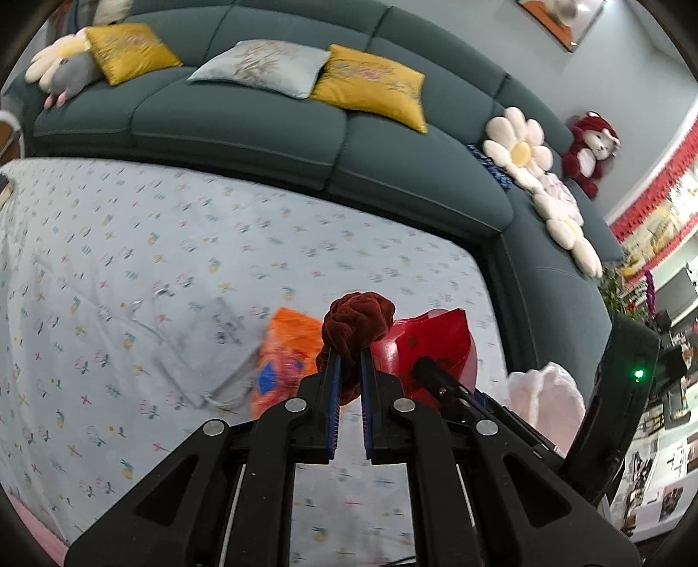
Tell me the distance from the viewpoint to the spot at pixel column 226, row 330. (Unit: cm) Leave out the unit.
25.3

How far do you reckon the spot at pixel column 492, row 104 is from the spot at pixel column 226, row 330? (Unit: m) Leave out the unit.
1.546

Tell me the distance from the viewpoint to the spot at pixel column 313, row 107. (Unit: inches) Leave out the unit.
27.7

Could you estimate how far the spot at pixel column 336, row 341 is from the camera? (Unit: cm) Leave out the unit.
12.4

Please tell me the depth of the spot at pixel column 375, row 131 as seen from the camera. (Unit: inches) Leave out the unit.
29.7

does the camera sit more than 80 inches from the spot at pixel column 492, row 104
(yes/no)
No.

